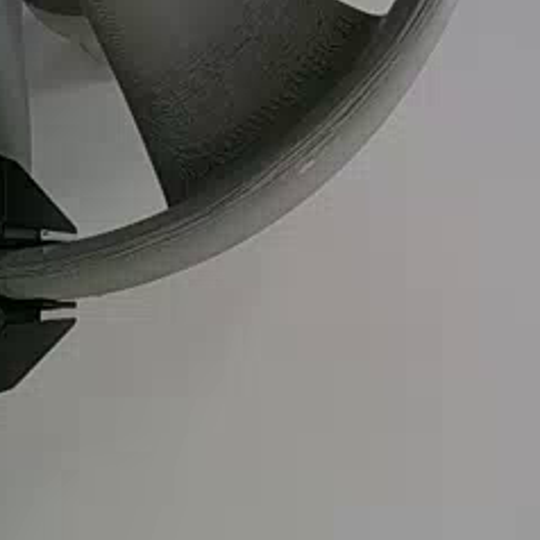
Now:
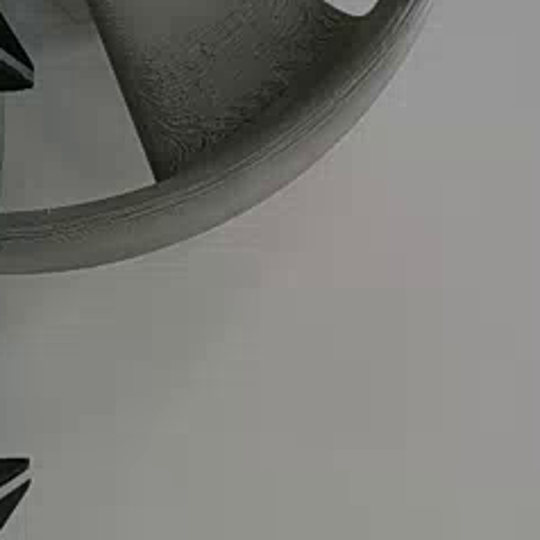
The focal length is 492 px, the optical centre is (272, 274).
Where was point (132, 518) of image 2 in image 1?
[122, 510]
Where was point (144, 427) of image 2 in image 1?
[137, 430]
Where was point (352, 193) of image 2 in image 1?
[338, 232]
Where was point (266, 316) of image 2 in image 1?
[253, 338]
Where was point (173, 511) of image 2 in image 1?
[159, 507]
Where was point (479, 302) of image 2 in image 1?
[446, 338]
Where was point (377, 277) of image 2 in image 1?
[356, 309]
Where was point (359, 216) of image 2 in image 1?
[343, 253]
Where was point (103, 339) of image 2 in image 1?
[106, 348]
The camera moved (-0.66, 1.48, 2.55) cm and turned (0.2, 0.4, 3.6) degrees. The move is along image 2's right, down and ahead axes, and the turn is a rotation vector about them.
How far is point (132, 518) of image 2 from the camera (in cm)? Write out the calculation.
Same point in image 1: (122, 510)
Lens distortion: small
Without the rotation = (122, 510) rotated by (-0.2, -0.4, -3.6) degrees = (133, 522)
Disparity in y = 522 - 518 = 4 px, too small to triangulate
Estimated depth: about 22.5 cm
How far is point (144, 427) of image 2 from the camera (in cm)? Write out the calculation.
Same point in image 1: (137, 430)
Lens distortion: small
Without the rotation = (137, 430) rotated by (-0.2, -0.4, -3.6) degrees = (143, 440)
Disparity in y = 440 - 427 = 13 px
Pixels from centre = 440 - 274 = 166 px
Depth = (focal length * move down - pixels from centre * move ahead) / disparity = (492 * 1.48 - 166 * 2.55) / 13 = (728.16 - 423.3) / 13 = 304.86 / 13 = 23.5 cm
